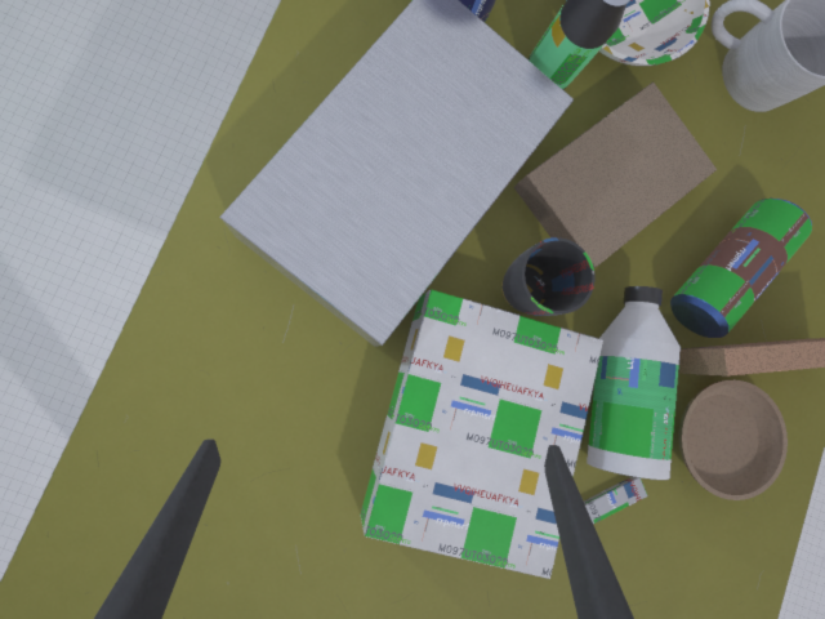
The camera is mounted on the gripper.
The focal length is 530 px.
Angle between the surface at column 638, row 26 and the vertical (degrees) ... 89°
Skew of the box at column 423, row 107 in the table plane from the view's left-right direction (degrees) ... 52°
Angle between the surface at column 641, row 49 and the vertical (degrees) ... 54°
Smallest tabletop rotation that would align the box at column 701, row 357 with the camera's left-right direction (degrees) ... 4°
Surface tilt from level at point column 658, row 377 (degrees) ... 0°
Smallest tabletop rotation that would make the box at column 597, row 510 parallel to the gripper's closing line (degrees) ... 24°
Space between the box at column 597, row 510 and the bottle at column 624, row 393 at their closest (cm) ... 0.9 centimeters
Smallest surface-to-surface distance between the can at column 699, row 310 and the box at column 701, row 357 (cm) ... 0.8 centimeters
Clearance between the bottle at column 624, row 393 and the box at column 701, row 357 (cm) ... 2.1 centimeters
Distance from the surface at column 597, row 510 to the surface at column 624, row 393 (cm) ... 11.2 centimeters
